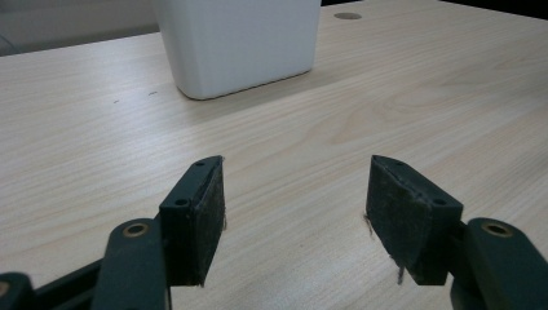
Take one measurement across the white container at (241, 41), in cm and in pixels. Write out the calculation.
Actual size ≈ 14.2 cm
Edges: (166, 49), (314, 49)
Size in the image = 314 - 166 = 148 px
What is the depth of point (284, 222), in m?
0.15
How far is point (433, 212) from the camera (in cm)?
6.6
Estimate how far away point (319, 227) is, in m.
0.15
